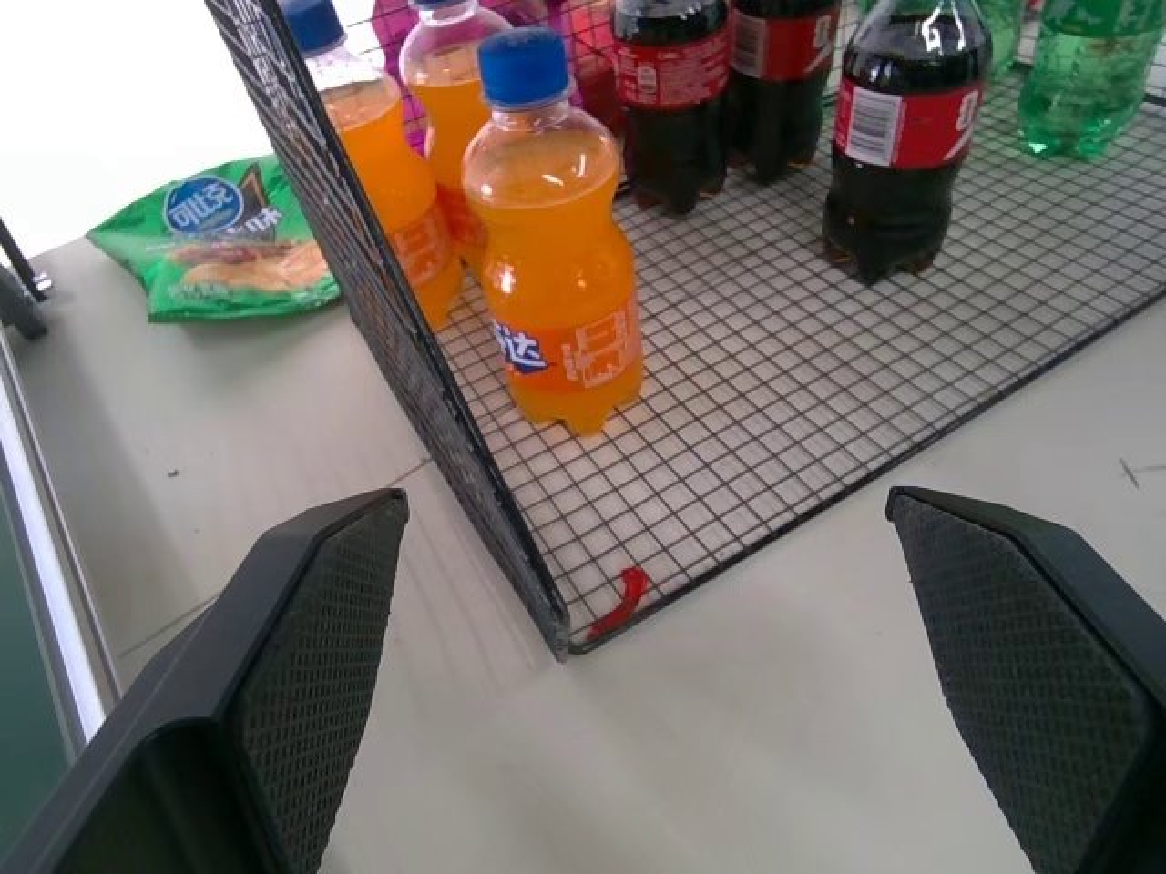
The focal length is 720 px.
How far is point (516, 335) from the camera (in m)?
0.284
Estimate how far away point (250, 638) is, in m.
0.064
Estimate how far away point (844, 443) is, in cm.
29.6
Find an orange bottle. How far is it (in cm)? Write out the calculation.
Position in the image: (552, 246)
Edge pixels: (486, 240), (614, 223)
Span in pixels = √((614 − 486)² + (240 − 223)²) = 129 px
Actual span ≈ 4.7 cm
Distance = focal length × actual span ÷ span in pixels = 720 × 4.7 ÷ 129 = 26.2 cm
